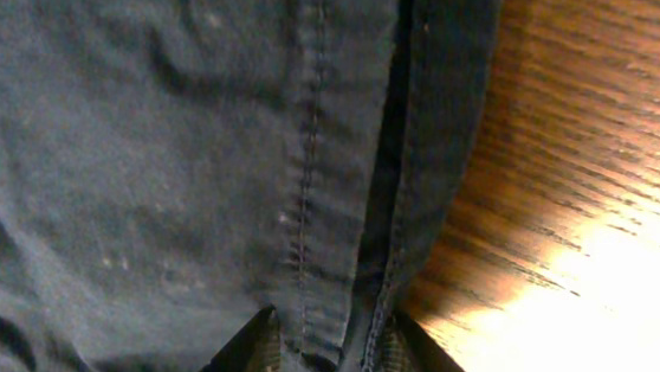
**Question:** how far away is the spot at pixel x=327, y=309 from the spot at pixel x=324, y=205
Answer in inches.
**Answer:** Roughly 1.1in.

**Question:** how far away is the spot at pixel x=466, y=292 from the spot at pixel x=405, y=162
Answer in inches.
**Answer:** Roughly 1.3in.

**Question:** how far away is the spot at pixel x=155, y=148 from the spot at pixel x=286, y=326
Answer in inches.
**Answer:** Roughly 2.3in.

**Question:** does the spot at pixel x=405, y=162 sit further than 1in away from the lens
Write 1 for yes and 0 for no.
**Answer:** 1

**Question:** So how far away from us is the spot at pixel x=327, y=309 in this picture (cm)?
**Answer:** Roughly 9.6cm.

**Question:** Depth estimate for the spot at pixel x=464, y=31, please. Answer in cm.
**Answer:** Roughly 6.4cm.

